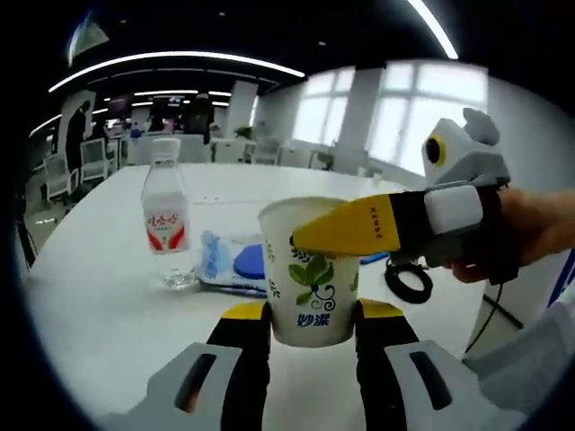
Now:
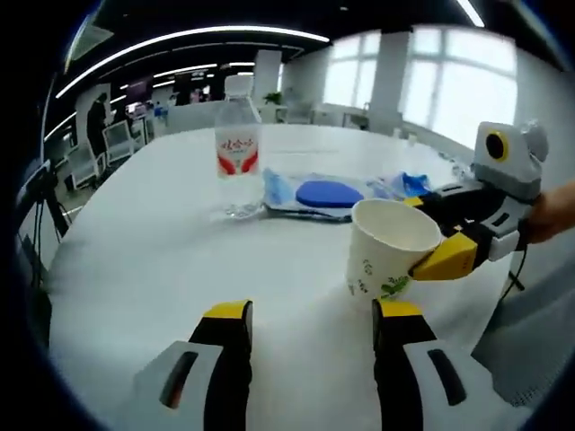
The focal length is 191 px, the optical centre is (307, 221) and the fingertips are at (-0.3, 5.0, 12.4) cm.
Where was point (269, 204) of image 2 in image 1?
[203, 278]
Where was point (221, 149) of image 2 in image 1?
[148, 224]
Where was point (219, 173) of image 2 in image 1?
[149, 248]
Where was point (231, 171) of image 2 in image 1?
[159, 247]
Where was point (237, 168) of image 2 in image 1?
[164, 245]
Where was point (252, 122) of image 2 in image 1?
[176, 194]
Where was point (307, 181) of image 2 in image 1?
[248, 246]
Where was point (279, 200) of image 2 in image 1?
[214, 272]
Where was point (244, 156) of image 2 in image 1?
[170, 233]
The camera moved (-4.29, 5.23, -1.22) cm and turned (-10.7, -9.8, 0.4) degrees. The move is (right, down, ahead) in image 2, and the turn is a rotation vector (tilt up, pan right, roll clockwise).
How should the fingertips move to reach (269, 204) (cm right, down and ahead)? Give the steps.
Same point in image 1: (203, 278)
Lens distortion: too large to triangulate
Estimated depth ~ 25.0 cm
Right of the camera = (x - centre x) * depth / focal length = (269 - 307) * 25.0 / 191 = -5.0 cm
Down from the camera = (y - centre y) * depth / focal length = (204 - 221) * 25.0 / 191 = -2.2 cm
Offset = (right, down, depth) - fingertips = (-5.0, -2.2, 25.0) - (-0.3, 5.0, 12.4) = (-4.7, -7.2, 12.6) cm
If I closed now, would that point be between the fingertips? no
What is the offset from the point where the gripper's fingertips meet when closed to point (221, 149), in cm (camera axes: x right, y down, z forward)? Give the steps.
Same point in image 1: (148, 224)
Lens distortion: too large to triangulate
Estimated depth ~ 18.0 cm
Right of the camera ~ -9.2 cm
Down from the camera ~ -7.8 cm
Offset = (right, down, depth) - fingertips = (-9.2, -7.8, 18.0) - (-0.3, 5.0, 12.4) = (-8.9, -12.8, 5.6) cm
If I closed now, would that point be between the fingertips? no
